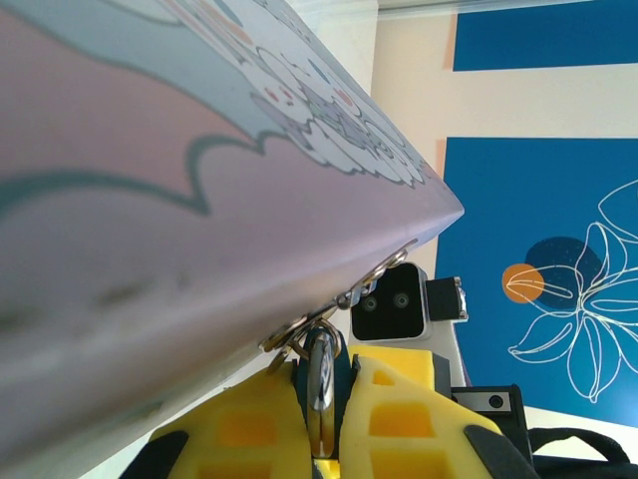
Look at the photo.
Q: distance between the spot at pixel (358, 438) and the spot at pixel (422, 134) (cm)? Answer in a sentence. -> In the real scene, the spot at pixel (358, 438) and the spot at pixel (422, 134) are separated by 66.6 cm, point to point.
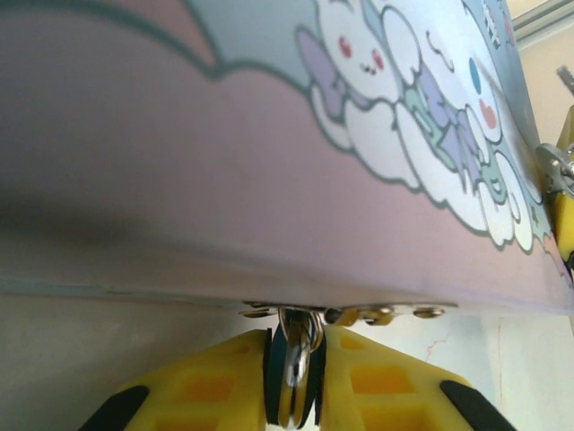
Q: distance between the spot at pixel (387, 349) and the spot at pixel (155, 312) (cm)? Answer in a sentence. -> In the real scene, the spot at pixel (387, 349) and the spot at pixel (155, 312) are separated by 5.8 cm, point to point.
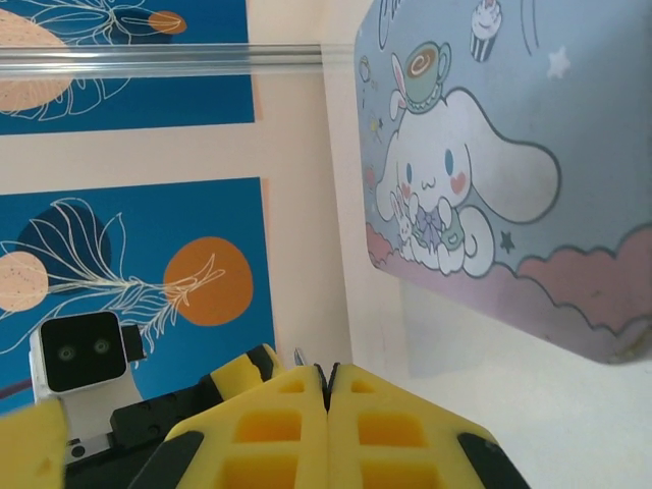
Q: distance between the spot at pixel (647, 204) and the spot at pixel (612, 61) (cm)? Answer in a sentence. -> In the real scene, the spot at pixel (647, 204) and the spot at pixel (612, 61) are separated by 2.4 cm, point to point.
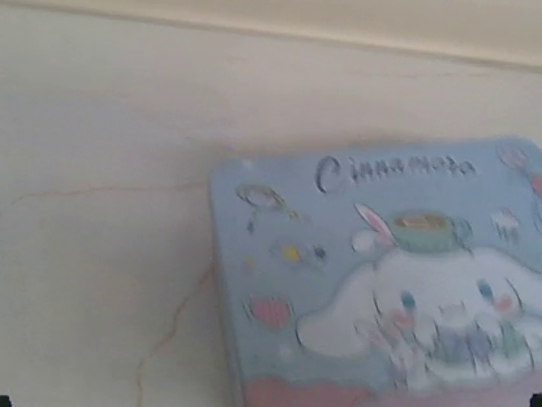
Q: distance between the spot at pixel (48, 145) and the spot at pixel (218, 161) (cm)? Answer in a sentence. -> In the real scene, the spot at pixel (48, 145) and the spot at pixel (218, 161) are separated by 11.2 cm, point to point.
